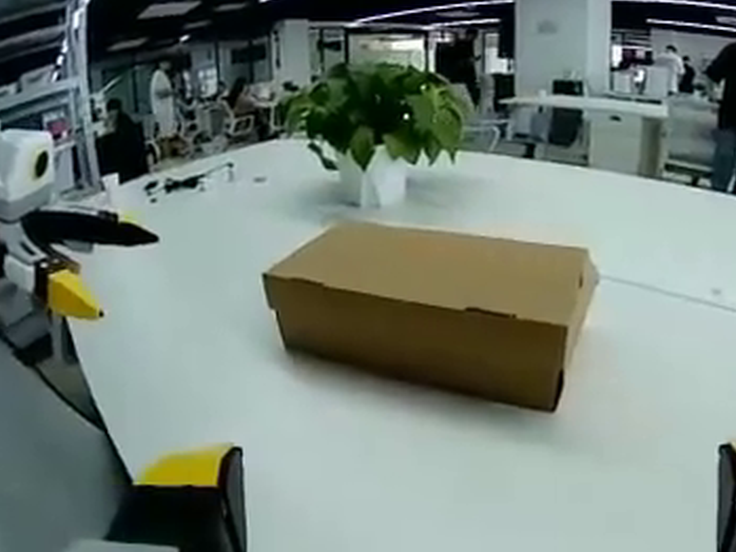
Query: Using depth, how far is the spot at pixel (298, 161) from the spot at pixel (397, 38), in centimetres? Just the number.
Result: 523
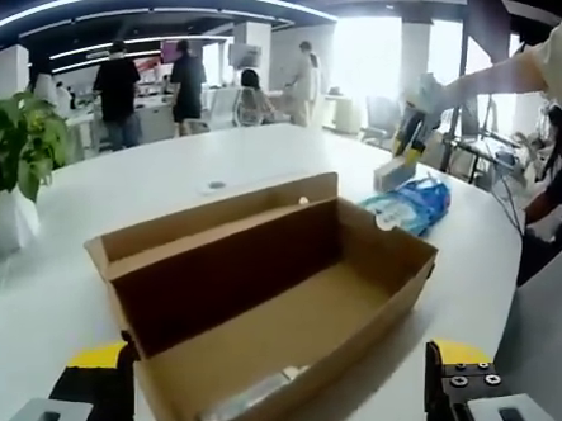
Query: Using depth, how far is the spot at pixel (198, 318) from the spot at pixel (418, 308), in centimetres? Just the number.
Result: 26
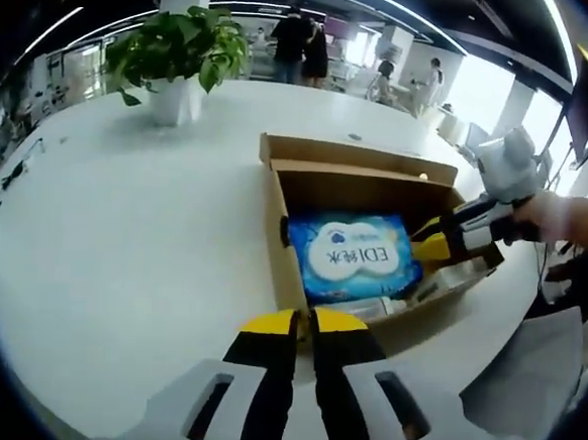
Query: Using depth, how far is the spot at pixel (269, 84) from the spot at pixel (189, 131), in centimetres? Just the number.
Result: 62
